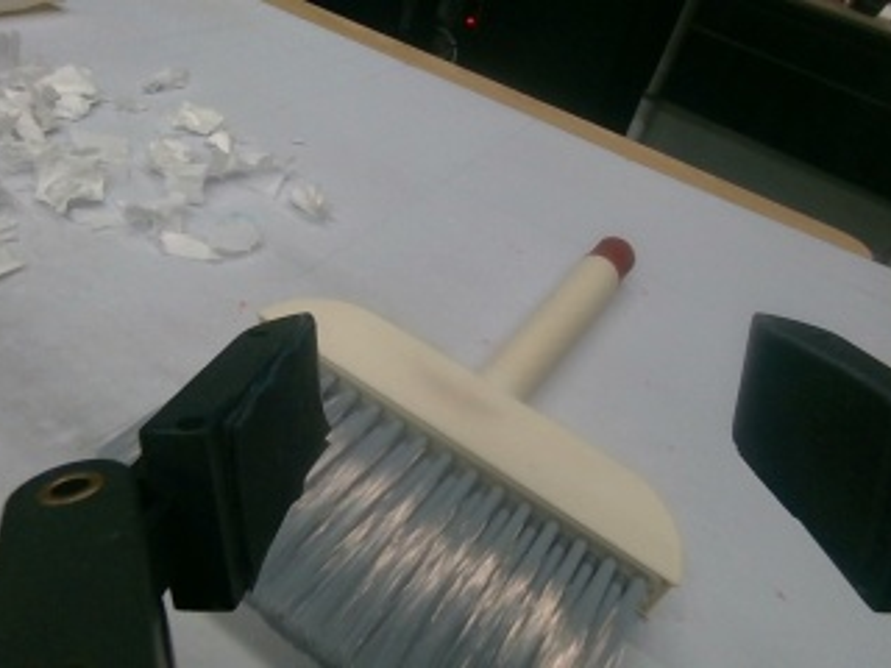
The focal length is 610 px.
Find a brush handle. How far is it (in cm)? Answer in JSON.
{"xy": [519, 366], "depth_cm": 25.0}
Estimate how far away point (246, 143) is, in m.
0.340
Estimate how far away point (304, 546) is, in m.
0.166
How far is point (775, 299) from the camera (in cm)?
35.5
